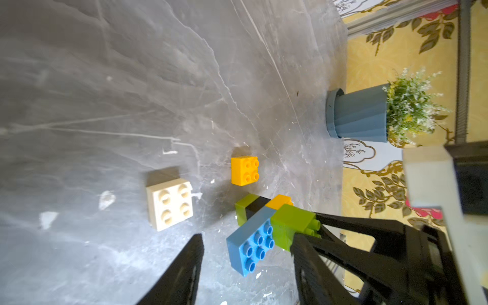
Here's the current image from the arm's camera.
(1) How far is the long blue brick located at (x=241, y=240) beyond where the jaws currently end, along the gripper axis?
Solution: Around 44 millimeters forward.
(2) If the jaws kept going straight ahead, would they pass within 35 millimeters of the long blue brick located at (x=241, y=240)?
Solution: No.
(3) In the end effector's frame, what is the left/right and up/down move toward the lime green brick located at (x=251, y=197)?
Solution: Go 9 millimeters to the right and 75 millimeters down.
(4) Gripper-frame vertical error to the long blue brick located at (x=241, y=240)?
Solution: The up/down move of the end effector in its own frame that lines it up with the long blue brick located at (x=241, y=240) is 56 millimeters down.
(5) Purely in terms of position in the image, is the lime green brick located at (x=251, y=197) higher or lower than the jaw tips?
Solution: In the image, the lime green brick located at (x=251, y=197) appears higher than the jaw tips.
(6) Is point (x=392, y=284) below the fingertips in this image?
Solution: Yes.
